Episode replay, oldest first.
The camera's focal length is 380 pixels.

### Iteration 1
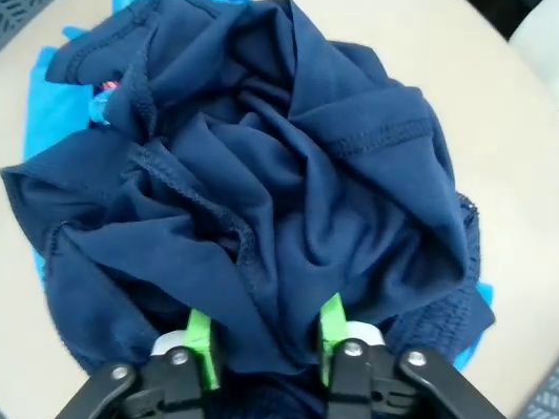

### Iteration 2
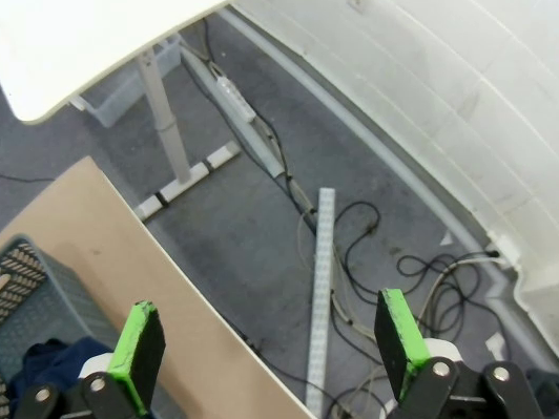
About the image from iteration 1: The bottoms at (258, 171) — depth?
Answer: 13.3 cm.
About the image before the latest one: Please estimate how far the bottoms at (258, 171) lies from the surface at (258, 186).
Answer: 0.8 cm.
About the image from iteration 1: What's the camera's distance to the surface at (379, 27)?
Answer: 30.3 cm.
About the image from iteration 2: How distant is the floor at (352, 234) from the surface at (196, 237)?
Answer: 60.0 cm.
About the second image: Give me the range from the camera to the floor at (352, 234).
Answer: 146.6 cm.
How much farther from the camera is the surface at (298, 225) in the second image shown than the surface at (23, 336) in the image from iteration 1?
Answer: 122.3 cm.
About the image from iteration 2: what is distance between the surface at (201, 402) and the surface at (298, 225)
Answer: 106.4 cm.
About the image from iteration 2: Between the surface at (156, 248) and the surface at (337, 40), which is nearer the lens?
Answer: The surface at (156, 248).
